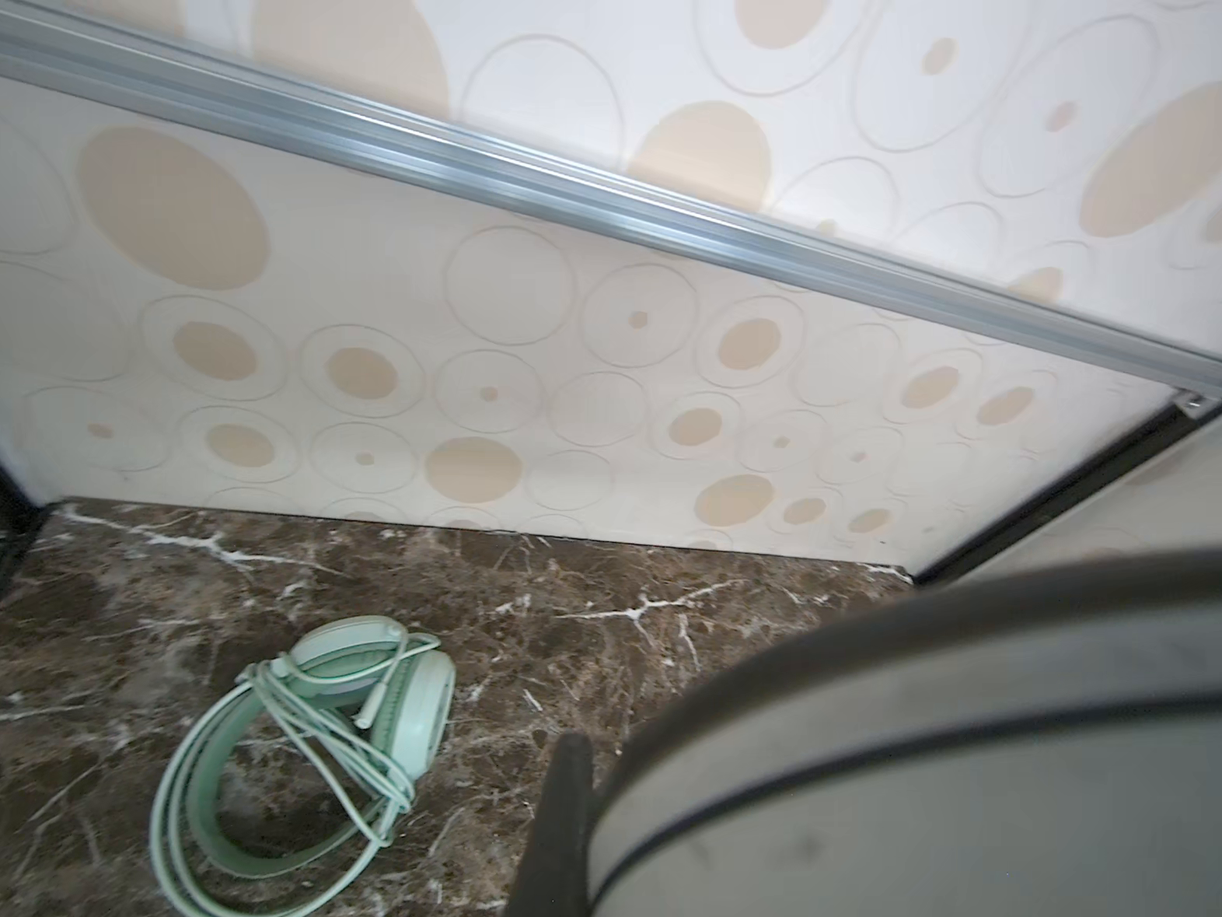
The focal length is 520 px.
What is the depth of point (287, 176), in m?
0.34
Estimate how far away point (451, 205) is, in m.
0.37
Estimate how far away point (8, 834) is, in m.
0.38
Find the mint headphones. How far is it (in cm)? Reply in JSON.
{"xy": [363, 666], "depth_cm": 43.1}
